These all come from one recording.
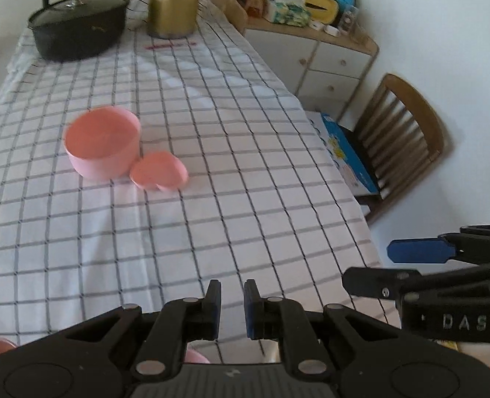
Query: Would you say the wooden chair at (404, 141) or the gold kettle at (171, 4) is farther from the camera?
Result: wooden chair
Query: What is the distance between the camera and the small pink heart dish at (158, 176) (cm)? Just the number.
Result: 36.1
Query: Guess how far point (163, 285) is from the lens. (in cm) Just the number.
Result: 29.5
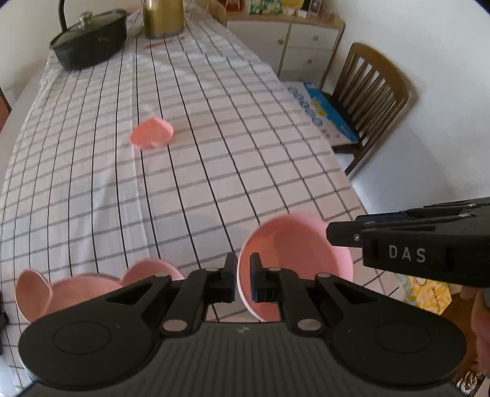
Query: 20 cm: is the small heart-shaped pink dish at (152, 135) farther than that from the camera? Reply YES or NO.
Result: YES.
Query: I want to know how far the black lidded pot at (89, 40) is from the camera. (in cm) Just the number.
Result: 40.2
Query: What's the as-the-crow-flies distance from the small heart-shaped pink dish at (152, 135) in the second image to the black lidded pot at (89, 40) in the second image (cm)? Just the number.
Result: 44.0
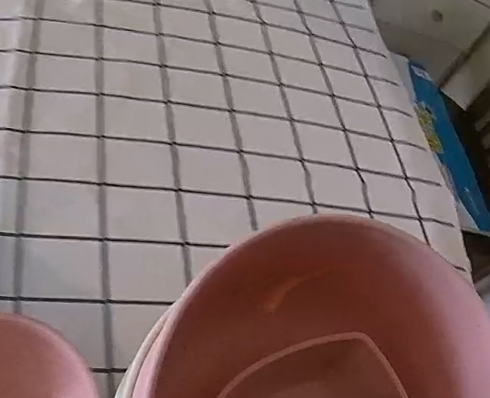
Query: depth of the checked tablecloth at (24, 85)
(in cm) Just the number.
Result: 35.7
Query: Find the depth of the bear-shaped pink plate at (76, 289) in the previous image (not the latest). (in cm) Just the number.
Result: 19.5
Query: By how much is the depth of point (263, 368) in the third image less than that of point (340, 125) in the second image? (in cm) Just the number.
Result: 73.0
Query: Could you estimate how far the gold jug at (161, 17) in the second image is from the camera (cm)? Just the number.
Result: 52.0
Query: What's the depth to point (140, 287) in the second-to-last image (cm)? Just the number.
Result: 8.0
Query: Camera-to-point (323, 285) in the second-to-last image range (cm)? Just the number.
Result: 8.4
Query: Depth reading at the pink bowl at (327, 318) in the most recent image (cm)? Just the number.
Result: 15.6
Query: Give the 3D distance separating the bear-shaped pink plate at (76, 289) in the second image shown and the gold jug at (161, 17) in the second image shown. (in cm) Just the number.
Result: 77.5
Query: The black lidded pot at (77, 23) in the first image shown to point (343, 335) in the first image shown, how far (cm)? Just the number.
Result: 68.2
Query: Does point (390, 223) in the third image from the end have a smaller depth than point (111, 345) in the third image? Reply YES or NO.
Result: NO.
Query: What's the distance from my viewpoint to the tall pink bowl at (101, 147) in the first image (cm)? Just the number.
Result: 37.7
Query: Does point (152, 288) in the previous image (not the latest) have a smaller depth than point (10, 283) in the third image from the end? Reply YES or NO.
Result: YES.
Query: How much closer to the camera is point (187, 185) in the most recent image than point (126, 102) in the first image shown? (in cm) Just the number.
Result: 10.3
